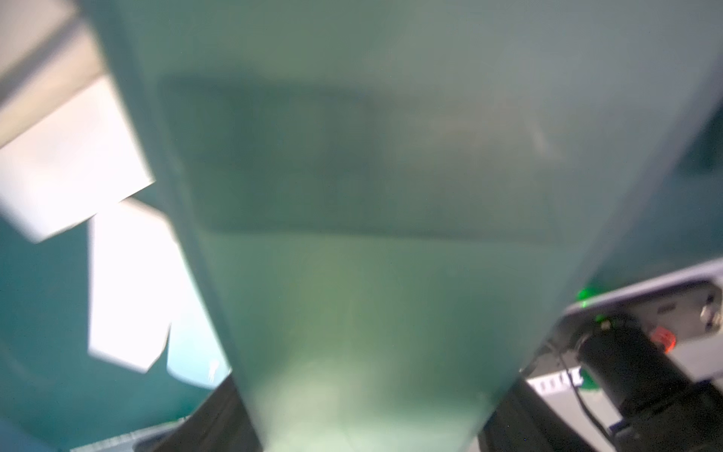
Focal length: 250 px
point column 165, row 255 depth value:
24.3 cm
front-most of point column 129, row 330, point column 631, row 258:
point column 631, row 258
more remote of point column 95, row 333 and point column 81, row 214:
point column 95, row 333
more distant: point column 532, row 373 or point column 80, row 148:
point column 532, row 373
3D dist point column 631, row 258 to point column 95, row 333:
57.2 cm
